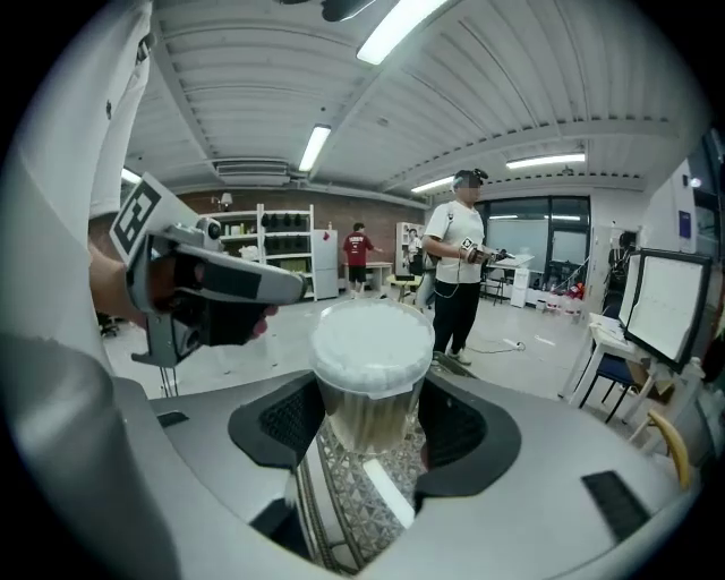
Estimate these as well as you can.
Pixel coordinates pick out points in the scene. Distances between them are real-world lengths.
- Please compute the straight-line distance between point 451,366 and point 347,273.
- Around 3.79 m
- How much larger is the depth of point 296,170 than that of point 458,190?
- Around 1.91 m
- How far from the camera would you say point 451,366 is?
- Around 0.61 m
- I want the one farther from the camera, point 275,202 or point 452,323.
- Point 275,202
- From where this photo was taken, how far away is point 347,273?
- Around 4.23 m
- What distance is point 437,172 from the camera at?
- Around 3.21 m
